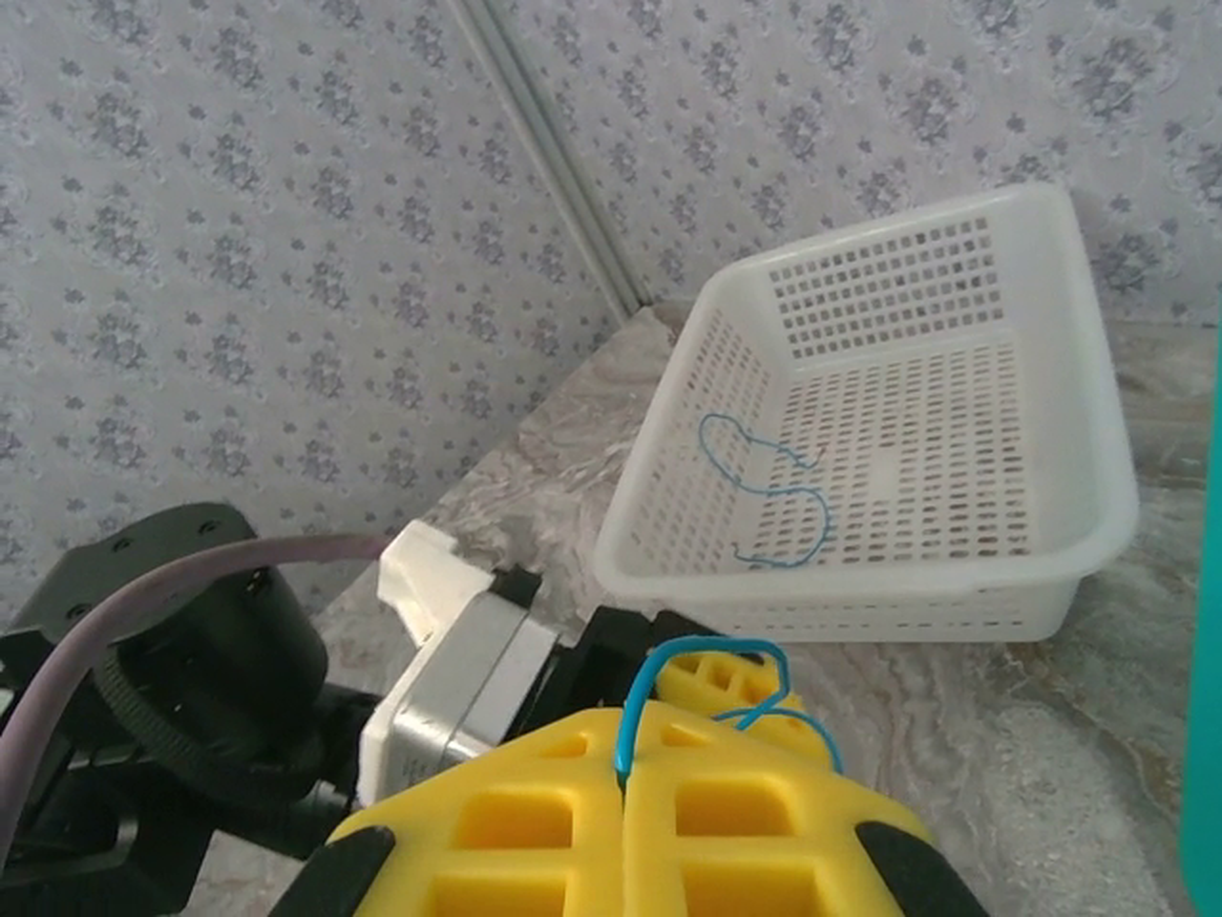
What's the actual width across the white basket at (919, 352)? 26.7 cm.
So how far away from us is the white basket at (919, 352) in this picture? 58.6 cm.
